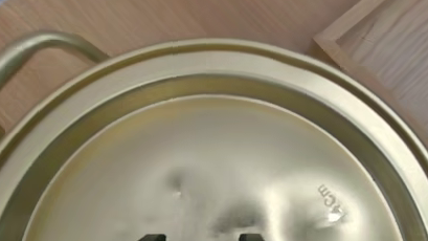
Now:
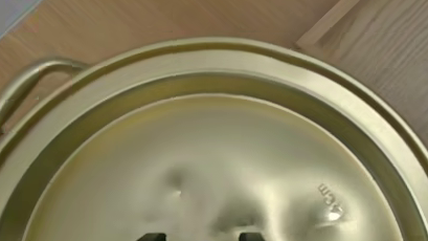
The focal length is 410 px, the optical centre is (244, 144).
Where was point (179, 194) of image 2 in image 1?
[180, 195]
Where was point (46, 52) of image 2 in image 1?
[43, 26]
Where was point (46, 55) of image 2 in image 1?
[42, 28]
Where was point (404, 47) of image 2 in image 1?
[427, 53]
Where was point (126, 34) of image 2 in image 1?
[130, 15]
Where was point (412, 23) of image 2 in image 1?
out of view
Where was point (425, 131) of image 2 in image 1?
out of view
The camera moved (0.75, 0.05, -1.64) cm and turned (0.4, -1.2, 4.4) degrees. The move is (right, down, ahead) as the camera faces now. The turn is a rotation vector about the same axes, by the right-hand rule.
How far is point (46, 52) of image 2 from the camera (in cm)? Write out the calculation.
Match in image 1: (43, 26)
Lens distortion: small
With the camera's turn undone = (43, 26) rotated by (-0.4, 1.2, -4.4) degrees = (46, 46)
Parallax in y = 46 - 52 = -6 px, too small to triangulate
Estimated depth ≈ 26.0 cm
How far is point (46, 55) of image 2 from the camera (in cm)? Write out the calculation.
Match in image 1: (42, 28)
Lens distortion: small
With the camera's turn undone = (42, 28) rotated by (-0.4, 1.2, -4.4) degrees = (45, 48)
Parallax in y = 48 - 55 = -7 px, too small to triangulate
Estimated depth ≈ 26.0 cm
